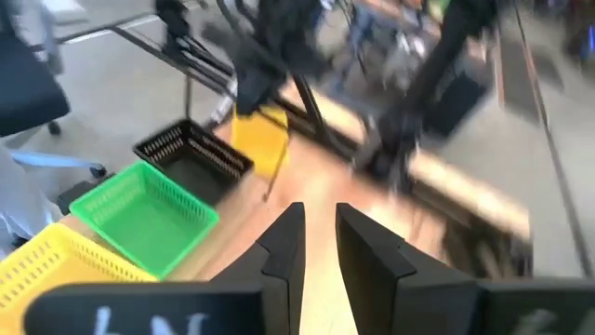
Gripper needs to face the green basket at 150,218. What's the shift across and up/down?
23.1 cm to the left, 17.3 cm down.
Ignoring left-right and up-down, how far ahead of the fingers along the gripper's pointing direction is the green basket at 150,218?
29.0 cm.
